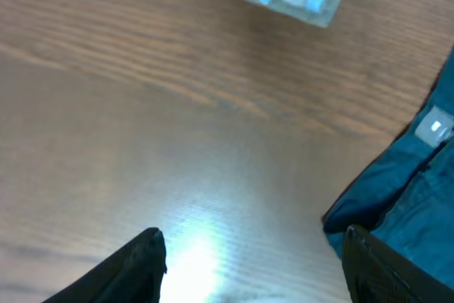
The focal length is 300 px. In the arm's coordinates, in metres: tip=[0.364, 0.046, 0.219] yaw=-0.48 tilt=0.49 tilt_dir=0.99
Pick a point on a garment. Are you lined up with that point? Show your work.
Garment: at (450, 200)
Where the gripper would land: (240, 172)
Gap right in the picture: about 0.229 m
Gap up in the picture: about -0.028 m
Picture right, in the arm's axes = (cos(yaw), sin(yaw)) = (cos(-0.48), sin(-0.48)) = (0.887, -0.462)
Picture up, in the arm's axes = (-sin(yaw), cos(yaw)) = (0.462, 0.887)
Move = gap right * picture right + gap up * picture up = 0.229 * (0.887, -0.462) + (-0.028) * (0.462, 0.887) = (0.190, -0.131) m
Target = tip + move = (0.364, 0.046) + (0.190, -0.131) = (0.554, -0.085) m
Distance to move = sqrt(0.190^2 + (-0.131)^2) = 0.231 m
Lined up (within 0.02 m)? 0.231 >= 0.02, so no
